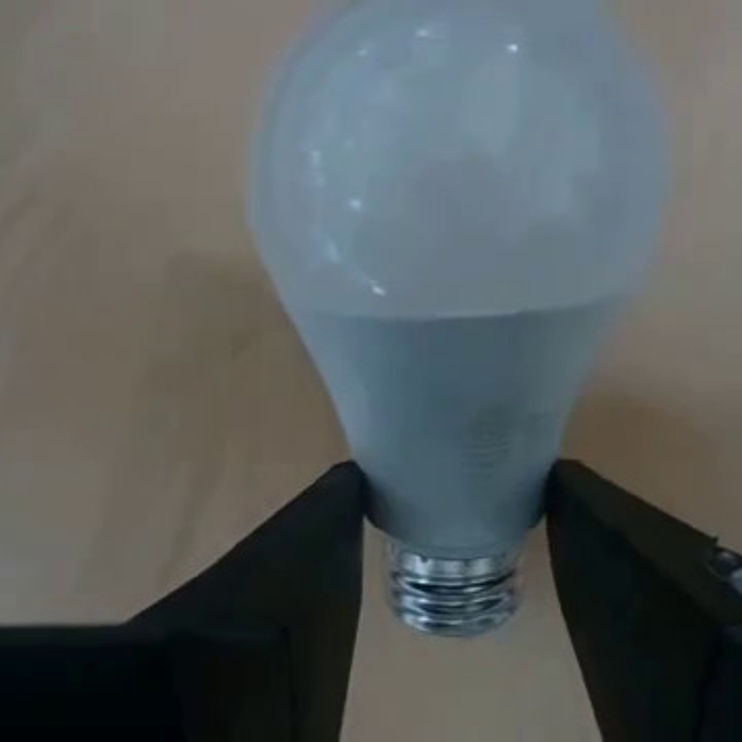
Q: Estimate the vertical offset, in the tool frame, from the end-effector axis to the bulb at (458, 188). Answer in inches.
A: It's 1.8 inches up in the gripper's frame.
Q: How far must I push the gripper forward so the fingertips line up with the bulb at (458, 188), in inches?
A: I'd say 1.0 inches.
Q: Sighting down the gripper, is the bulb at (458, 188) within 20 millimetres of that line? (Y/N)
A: N
